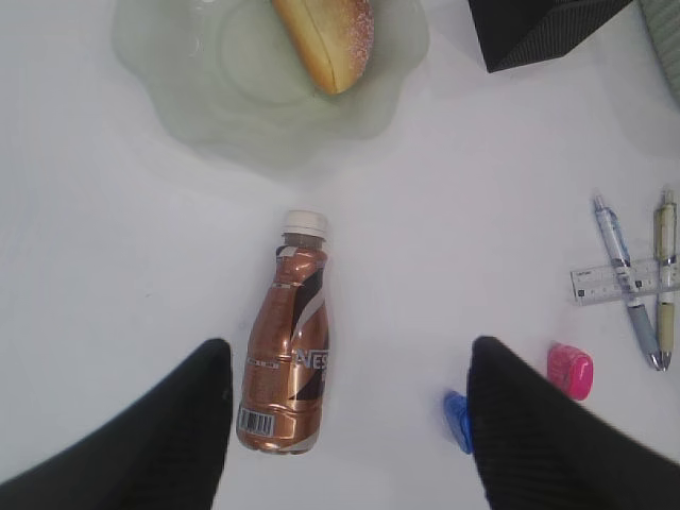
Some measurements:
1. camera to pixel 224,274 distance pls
Approximately 0.40 meters.
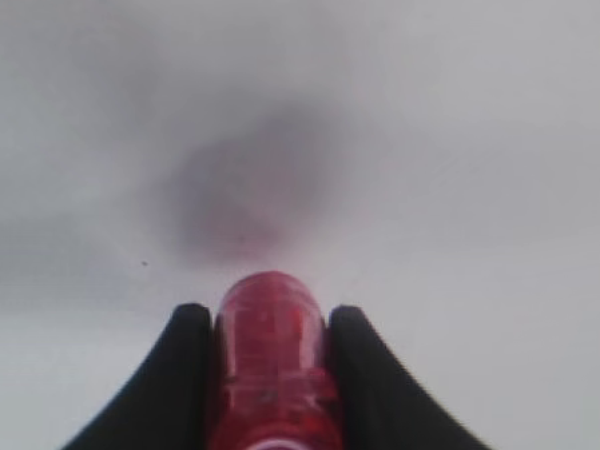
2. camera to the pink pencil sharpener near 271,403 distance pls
Approximately 0.09 meters.
